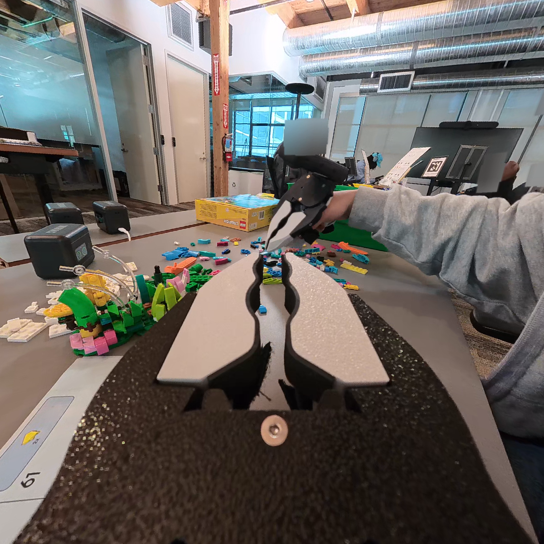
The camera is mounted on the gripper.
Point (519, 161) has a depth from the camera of 4.96 m.
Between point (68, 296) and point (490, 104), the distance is 7.64 m.
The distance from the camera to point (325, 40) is 3.83 m.
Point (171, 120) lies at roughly 4.12 m from the camera.
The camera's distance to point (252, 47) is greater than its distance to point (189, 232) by 3.54 m.
